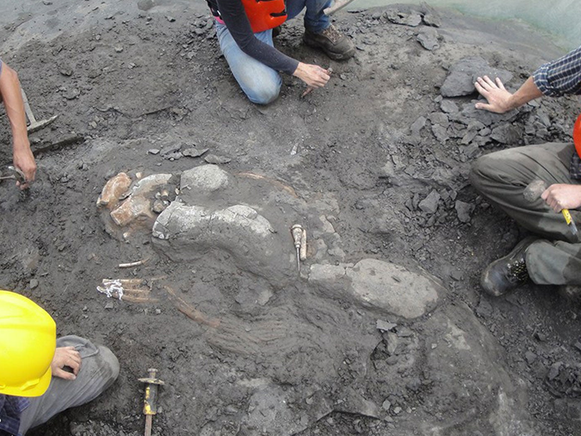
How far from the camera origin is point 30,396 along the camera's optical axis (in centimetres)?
225

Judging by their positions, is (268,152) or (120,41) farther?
(120,41)

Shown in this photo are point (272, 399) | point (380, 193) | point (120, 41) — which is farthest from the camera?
point (120, 41)

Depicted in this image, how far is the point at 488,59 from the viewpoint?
383 cm

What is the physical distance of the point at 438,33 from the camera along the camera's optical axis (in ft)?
13.4

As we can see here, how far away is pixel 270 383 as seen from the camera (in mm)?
2718

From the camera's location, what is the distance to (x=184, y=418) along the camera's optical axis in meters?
2.67

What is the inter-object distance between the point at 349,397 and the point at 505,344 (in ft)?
2.79

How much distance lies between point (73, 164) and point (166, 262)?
1.00 metres

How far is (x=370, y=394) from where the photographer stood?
2731mm

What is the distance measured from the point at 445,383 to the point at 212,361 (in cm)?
113

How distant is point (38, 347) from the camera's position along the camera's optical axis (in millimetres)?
2183

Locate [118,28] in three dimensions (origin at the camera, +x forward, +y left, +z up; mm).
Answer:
(4246, 1308, 1444)

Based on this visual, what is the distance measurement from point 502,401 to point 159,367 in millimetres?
1666

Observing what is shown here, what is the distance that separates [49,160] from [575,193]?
9.77ft

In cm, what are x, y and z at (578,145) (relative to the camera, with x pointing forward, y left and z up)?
(288, -148, 37)

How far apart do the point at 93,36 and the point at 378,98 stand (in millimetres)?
2212

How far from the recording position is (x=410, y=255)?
3.06 metres

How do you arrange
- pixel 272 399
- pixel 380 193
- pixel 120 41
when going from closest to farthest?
1. pixel 272 399
2. pixel 380 193
3. pixel 120 41

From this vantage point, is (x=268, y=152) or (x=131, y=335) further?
(x=268, y=152)

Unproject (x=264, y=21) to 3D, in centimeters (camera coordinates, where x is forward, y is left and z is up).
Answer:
(354, 17, 125)

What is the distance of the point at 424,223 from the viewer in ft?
10.2

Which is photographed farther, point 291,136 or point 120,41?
point 120,41
